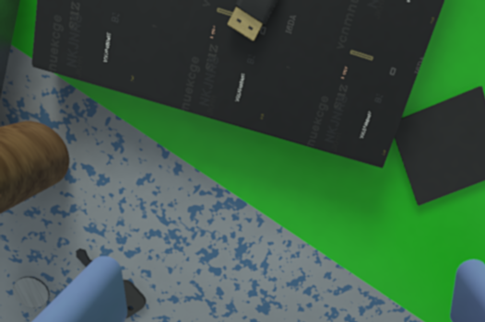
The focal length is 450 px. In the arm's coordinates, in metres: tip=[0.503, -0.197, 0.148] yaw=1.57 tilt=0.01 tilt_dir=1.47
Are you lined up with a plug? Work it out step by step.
Plug: pixel (251, 16)
Where the gripper would land: (290, 159)
Error right in the image ≈ -0.019 m
Error up in the image ≈ 0.075 m
Image right, in the arm's axes = (cos(yaw), sin(yaw)) = (cos(1.57), sin(1.57)) = (0.001, 1.000)
Image up, in the arm's axes = (-sin(yaw), cos(yaw)) = (-1.000, 0.001)
Move = error right * image right + error up * image up = -0.019 * (0.001, 1.000) + 0.075 * (-1.000, 0.001) = (-0.075, -0.019) m
Target = tip + move = (0.503, -0.197) + (-0.075, -0.019) = (0.428, -0.216) m
Length of the move = sqrt((-0.075)^2 + (-0.019)^2) = 0.077 m
Lined up (within 0.02 m)? 0.077 >= 0.02, so no
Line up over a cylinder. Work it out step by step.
Cylinder: pixel (29, 161)
Where the gripper would land: (290, 159)
Error right in the image ≈ -0.131 m
Error up in the image ≈ 0.007 m
Image right, in the arm's axes = (cos(yaw), sin(yaw)) = (cos(1.57), sin(1.57)) = (0.001, 1.000)
Image up, in the arm's axes = (-sin(yaw), cos(yaw)) = (-1.000, 0.001)
Move = error right * image right + error up * image up = -0.131 * (0.001, 1.000) + 0.007 * (-1.000, 0.001) = (-0.007, -0.131) m
Target = tip + move = (0.503, -0.197) + (-0.007, -0.131) = (0.496, -0.328) m
Length of the move = sqrt((-0.007)^2 + (-0.131)^2) = 0.131 m
Lined up before moving (within 0.02 m)? 0.131 >= 0.02, so no
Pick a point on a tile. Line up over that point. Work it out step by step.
Tile: pixel (449, 146)
Where the gripper would land: (290, 159)
Error right in the image ≈ 0.091 m
Error up in the image ≈ 0.009 m
Image right, in the arm's axes = (cos(yaw), sin(yaw)) = (cos(1.57), sin(1.57)) = (0.001, 1.000)
Image up, in the arm's axes = (-sin(yaw), cos(yaw)) = (-1.000, 0.001)
Move = error right * image right + error up * image up = 0.091 * (0.001, 1.000) + 0.009 * (-1.000, 0.001) = (-0.009, 0.091) m
Target = tip + move = (0.503, -0.197) + (-0.009, 0.091) = (0.494, -0.106) m
Length of the move = sqrt((-0.009)^2 + 0.091^2) = 0.091 m
Lined up before moving (within 0.02 m)? 0.091 >= 0.02, so no
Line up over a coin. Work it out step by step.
Coin: pixel (30, 292)
Where the gripper would land: (290, 159)
Error right in the image ≈ -0.169 m
Error up in the image ≈ -0.088 m
Image right, in the arm's axes = (cos(yaw), sin(yaw)) = (cos(1.57), sin(1.57)) = (0.001, 1.000)
Image up, in the arm's axes = (-sin(yaw), cos(yaw)) = (-1.000, 0.001)
Move = error right * image right + error up * image up = -0.169 * (0.001, 1.000) + (-0.088) * (-1.000, 0.001) = (0.088, -0.169) m
Target = tip + move = (0.503, -0.197) + (0.088, -0.169) = (0.591, -0.366) m
Length of the move = sqrt(0.088^2 + (-0.169)^2) = 0.191 m
Lined up before moving (within 0.02 m)? 0.191 >= 0.02, so no
